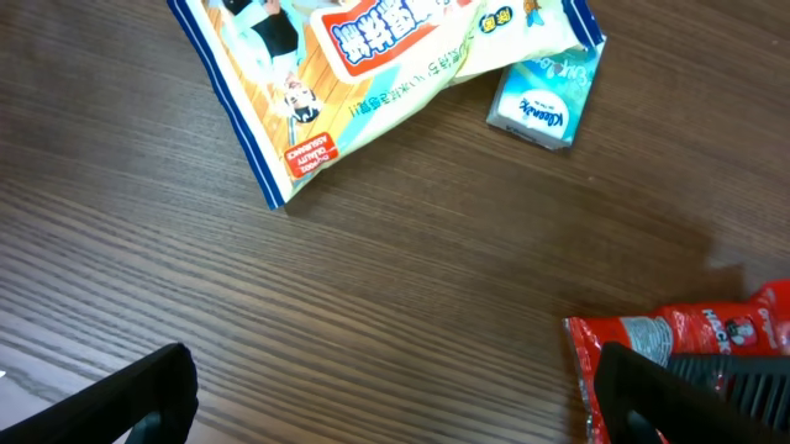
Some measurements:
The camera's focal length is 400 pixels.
The left-right offset of the packet at column 717, row 327 with respect to the end effector is 21.4 centimeters right.
Counting only the direction the gripper points, the packet at column 717, row 327 is ahead of the jaw tips by 13.5 centimeters.
